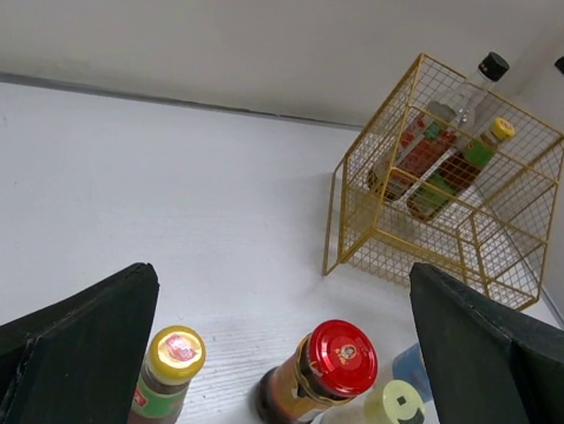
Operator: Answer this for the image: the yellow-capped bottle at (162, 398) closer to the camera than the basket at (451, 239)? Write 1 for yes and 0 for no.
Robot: 1
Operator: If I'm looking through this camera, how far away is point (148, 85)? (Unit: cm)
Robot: 67.2
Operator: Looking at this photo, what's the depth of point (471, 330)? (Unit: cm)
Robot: 9.7
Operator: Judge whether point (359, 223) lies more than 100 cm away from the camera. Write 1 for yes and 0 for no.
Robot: 0
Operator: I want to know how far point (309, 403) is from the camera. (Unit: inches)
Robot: 15.5
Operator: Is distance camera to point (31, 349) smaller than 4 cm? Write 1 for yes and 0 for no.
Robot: 0
